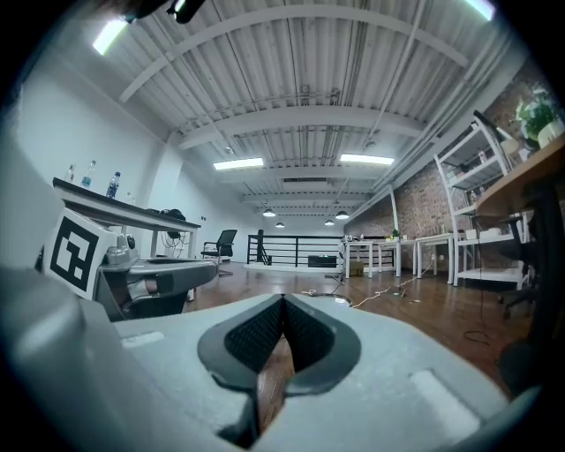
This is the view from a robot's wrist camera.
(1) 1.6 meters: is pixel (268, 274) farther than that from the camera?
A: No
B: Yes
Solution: B
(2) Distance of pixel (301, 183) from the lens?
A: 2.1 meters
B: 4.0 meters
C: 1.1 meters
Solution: B
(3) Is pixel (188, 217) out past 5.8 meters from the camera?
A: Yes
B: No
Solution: B
